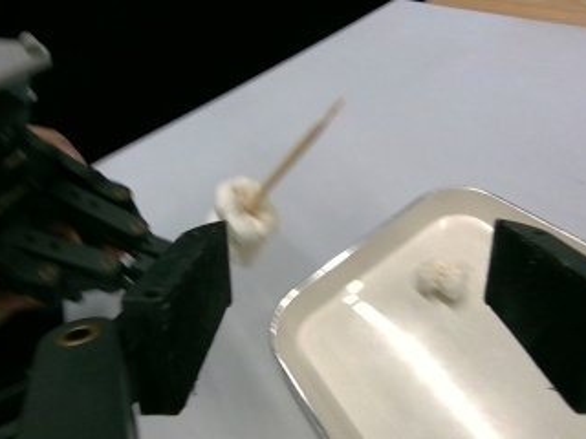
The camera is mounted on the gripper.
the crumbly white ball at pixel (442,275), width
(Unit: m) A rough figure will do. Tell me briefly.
About 0.02 meters across.
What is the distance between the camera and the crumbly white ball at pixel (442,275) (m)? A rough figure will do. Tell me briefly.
Roughly 0.21 meters.
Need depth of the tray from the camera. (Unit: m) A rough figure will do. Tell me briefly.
Looks like 0.19 meters.
